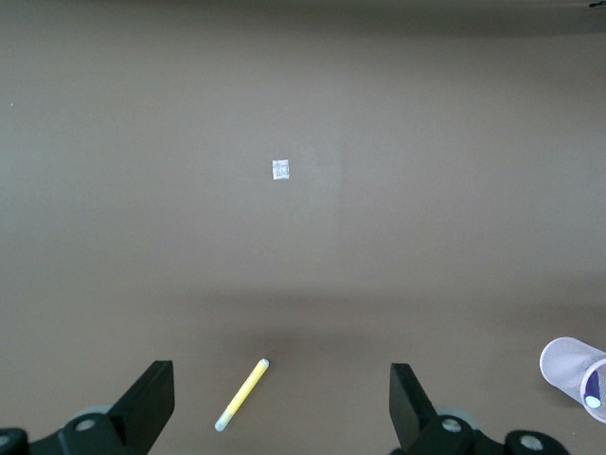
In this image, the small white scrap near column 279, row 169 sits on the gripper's left.
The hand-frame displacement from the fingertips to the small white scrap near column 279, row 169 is 3.0 cm left, 12.2 cm up and 40.8 cm forward.
